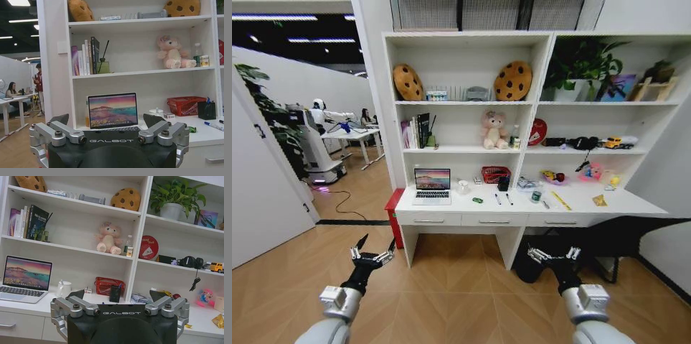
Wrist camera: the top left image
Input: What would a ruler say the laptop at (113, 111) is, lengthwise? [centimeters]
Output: 29.7 centimeters.
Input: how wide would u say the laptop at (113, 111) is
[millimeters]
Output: 200 millimeters.
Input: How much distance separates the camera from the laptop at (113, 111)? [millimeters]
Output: 975 millimeters.
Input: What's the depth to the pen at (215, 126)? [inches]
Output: 34.2 inches.
